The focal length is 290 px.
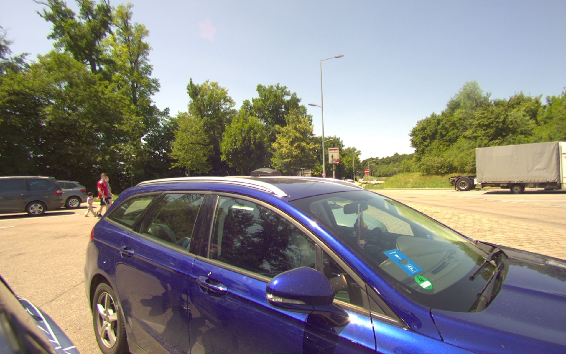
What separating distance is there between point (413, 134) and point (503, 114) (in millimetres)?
14849

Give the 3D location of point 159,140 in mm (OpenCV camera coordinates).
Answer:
(-15501, -4493, 38132)

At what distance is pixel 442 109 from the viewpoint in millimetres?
49213

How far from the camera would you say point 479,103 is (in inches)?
1651

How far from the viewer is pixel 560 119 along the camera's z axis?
32895mm

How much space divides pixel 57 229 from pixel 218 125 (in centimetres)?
4204

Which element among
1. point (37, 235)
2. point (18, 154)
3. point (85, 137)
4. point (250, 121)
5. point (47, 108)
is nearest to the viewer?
point (37, 235)

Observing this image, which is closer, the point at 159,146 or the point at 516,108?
the point at 159,146

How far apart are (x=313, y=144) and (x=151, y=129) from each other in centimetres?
2590

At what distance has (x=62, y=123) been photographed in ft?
75.8

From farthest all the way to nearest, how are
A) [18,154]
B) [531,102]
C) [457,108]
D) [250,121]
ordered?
[457,108] → [531,102] → [250,121] → [18,154]

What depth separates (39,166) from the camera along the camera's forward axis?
80.5 ft

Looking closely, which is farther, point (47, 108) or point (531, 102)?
point (531, 102)

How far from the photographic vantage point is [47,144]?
24.8 metres

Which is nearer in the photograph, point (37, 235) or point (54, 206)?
point (37, 235)

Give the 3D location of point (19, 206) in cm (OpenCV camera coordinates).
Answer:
(-1080, 126, 1226)

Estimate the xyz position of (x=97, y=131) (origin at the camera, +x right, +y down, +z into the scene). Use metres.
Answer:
(-16.32, -3.88, 26.51)

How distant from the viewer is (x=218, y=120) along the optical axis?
1983 inches

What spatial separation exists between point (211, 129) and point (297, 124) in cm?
2463

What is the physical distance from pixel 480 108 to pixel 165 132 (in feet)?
156

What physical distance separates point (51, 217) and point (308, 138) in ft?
58.2

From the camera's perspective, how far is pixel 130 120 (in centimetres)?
2788

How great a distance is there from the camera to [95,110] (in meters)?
30.1
